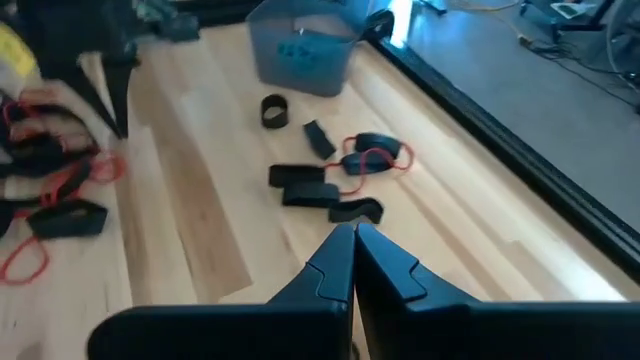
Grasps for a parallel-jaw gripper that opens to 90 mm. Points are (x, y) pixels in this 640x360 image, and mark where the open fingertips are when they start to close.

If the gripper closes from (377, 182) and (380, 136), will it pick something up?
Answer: Yes

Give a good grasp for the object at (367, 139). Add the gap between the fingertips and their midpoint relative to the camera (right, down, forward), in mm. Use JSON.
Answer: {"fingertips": [[340, 173], [403, 149]], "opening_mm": 88, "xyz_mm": [54, -21, 364]}

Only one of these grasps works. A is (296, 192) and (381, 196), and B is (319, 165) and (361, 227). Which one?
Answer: B

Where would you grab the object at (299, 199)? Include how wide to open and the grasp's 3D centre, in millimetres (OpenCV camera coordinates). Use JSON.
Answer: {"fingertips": [[313, 220], [333, 173]], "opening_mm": 64, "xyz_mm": [-2, 15, 326]}

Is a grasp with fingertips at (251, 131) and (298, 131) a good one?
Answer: No

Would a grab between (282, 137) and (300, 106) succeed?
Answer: No

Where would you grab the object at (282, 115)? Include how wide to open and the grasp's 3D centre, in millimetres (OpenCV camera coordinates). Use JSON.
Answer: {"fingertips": [[252, 115], [297, 115]], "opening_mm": 54, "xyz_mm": [-63, -79, 399]}

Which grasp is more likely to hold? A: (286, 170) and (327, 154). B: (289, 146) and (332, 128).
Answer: B

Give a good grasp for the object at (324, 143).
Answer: [[296, 150], [335, 136]]

